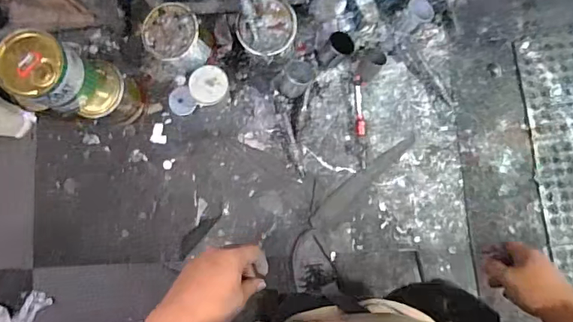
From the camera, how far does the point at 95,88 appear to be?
1.19 metres

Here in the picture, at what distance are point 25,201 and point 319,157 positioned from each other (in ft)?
3.59

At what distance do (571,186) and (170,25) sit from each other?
125.1cm

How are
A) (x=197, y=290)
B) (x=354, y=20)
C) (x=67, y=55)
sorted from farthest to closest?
1. (x=354, y=20)
2. (x=67, y=55)
3. (x=197, y=290)

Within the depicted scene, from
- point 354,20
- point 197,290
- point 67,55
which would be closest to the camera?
point 197,290

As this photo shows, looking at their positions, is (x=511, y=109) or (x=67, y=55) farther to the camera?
(x=511, y=109)

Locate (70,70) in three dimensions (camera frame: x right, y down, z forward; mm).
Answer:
(-535, -225, 1036)

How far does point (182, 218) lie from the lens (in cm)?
135.8

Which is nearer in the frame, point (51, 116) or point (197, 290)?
point (197, 290)

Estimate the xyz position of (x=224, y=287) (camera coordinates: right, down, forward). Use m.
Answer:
(-0.070, 0.141, 0.494)

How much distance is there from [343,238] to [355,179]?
0.18m

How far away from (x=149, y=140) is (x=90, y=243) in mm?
377

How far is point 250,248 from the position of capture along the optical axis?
547 mm

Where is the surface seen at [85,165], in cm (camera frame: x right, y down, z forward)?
(-65.5, 1.4, 138.8)

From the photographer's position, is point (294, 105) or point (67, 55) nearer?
point (67, 55)

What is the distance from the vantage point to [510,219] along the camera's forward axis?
1335 mm

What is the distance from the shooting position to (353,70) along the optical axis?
1.37 metres

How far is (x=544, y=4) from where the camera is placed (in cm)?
132.9

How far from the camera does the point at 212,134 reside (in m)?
1.38

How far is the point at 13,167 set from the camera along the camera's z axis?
1497 mm

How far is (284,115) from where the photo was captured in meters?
1.31

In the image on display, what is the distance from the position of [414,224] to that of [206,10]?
892 mm

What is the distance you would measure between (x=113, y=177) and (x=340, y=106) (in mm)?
766
